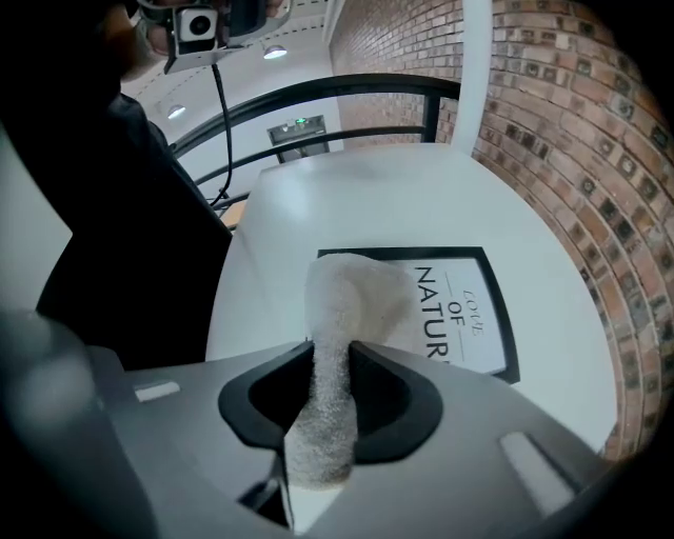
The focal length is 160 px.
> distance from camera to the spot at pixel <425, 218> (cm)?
19.4
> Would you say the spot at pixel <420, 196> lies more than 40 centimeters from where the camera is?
no
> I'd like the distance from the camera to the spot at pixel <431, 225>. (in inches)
7.3
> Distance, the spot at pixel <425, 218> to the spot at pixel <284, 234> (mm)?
197
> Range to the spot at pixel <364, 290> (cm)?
12.8
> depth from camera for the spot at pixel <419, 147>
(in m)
0.340
